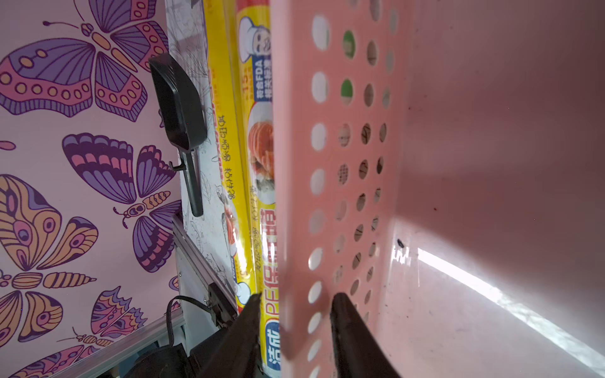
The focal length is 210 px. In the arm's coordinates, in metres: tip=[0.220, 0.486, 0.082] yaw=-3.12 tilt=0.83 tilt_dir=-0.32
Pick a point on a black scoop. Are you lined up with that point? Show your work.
Black scoop: at (179, 101)
Where the gripper would land if lowered straight down: (372, 251)
Offset right in the image ~ -0.254 m
Offset up in the image ~ 0.110 m
Image right, in the arm's axes = (cos(yaw), sin(yaw)) = (cos(-3.12), sin(-3.12)) = (-1.000, -0.022)
Image up, in the arm's axes = (-sin(yaw), cos(yaw)) = (0.022, -1.000)
Move = offset right * image right + offset up * image up = -0.254 * (-1.000, -0.022) + 0.110 * (0.022, -1.000) = (0.256, -0.104) m
Goal = tip + move = (0.220, 0.486) + (0.256, -0.104) = (0.476, 0.382) m
Distance to move = sqrt(0.256**2 + (-0.104)**2) = 0.276 m
Lined up (within 0.02 m)? 0.276 >= 0.02, so no
